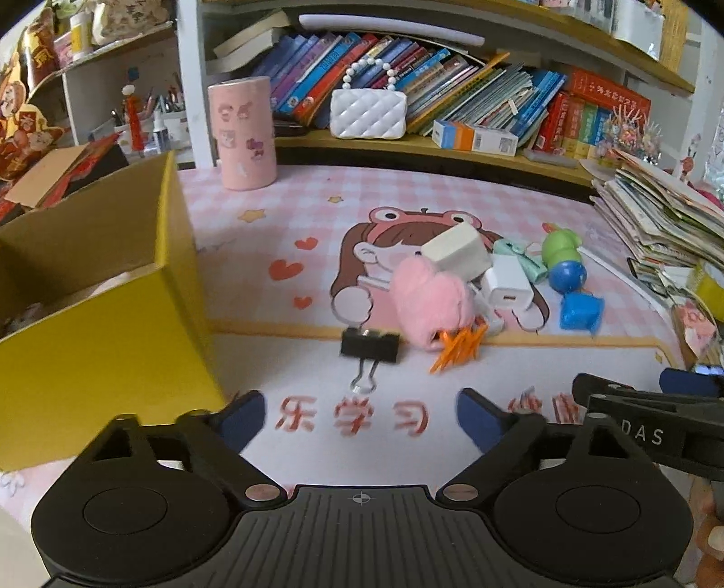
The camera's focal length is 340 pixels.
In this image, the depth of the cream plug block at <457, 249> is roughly 28 centimetres.
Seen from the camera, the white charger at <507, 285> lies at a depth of 28 centimetres.
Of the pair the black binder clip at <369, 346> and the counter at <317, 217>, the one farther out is the counter.
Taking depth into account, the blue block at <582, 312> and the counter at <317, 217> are 31 centimetres apart.
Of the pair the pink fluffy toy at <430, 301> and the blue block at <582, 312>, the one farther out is the blue block.
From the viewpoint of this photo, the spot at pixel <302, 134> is 54 centimetres away.
